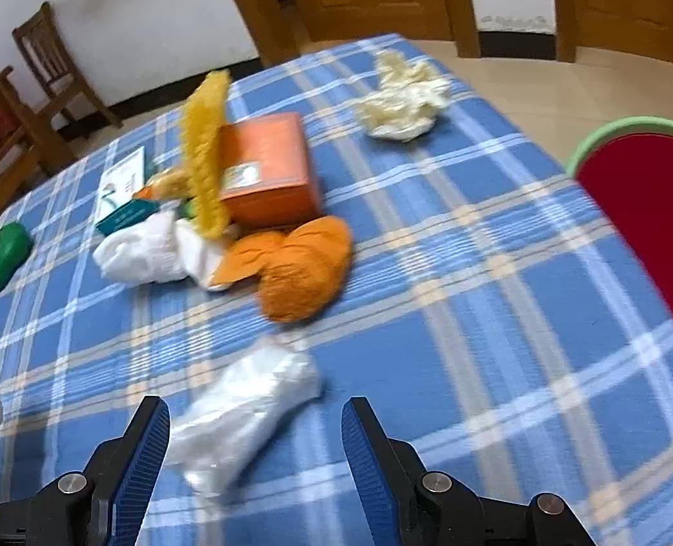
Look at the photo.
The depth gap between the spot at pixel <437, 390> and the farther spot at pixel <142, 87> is 66.6 inches.
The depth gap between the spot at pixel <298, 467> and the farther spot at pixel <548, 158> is 2.8 inches.
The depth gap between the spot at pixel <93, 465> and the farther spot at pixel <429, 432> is 2.7 inches.
